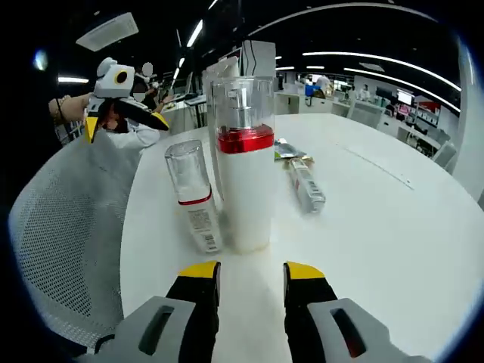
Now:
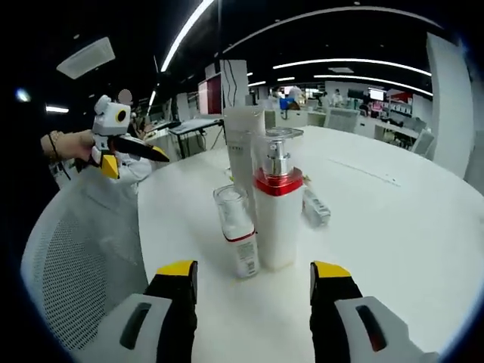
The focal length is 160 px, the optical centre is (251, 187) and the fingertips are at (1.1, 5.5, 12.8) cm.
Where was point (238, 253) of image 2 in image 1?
[191, 221]
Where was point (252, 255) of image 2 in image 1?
[208, 226]
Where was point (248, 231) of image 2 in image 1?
[203, 195]
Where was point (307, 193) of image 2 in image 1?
[303, 174]
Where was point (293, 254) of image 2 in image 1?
[265, 237]
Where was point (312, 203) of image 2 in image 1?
[307, 185]
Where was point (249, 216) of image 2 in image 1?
[203, 176]
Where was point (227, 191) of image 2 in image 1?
[182, 146]
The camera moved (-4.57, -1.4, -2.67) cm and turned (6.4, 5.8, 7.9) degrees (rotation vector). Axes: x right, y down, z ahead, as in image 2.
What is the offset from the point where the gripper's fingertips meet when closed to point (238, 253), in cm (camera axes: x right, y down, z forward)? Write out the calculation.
Same point in image 1: (191, 221)
Lens distortion: small
Without the rotation = (191, 221) rotated by (-6.4, -5.8, -7.9) degrees = (176, 252)
Parallax in x = 176 - 238 = -62 px
Pixels from centre = 176 - 251 = -75 px
Depth = (focal length × move right - pixels from centre × move ahead) / parallax = (160 × (-4.57) - (-75) × (-2.67)) / (-62) = (-731.2 - 200.25) / (-62) = -931.45 / (-62) = 15.0 cm
Right of the camera ≈ -1.3 cm
Down from the camera ≈ 6.6 cm
From the fingertips = (right, down, depth) - fingertips = (-1.3, 6.6, 15.0) - (1.1, 5.5, 12.8) = (-2.4, 1.1, 2.2) cm
Between the fingers? no
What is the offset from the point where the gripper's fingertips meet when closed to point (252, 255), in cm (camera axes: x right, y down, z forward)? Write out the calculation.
Same point in image 1: (208, 226)
Lens distortion: small
Without the rotation = (208, 226) rotated by (-6.4, -5.8, -7.9) degrees = (196, 254)
Parallax in x = 196 - 252 = -56 px
Pixels from centre = 196 - 251 = -55 px
Depth = (focal length × move right - pixels from centre × move ahead) / parallax = (160 × (-4.57) - (-55) × (-2.67)) / (-56) = (-731.2 - 146.85) / (-56) = -878.05 / (-56) = 15.7 cm
Right of the camera ≈ 0.0 cm
Down from the camera ≈ 7.1 cm
From the fingertips = (right, down, depth) - fingertips = (0.0, 7.1, 15.7) - (1.1, 5.5, 12.8) = (-1.1, 1.6, 2.9) cm
Between the fingers? no
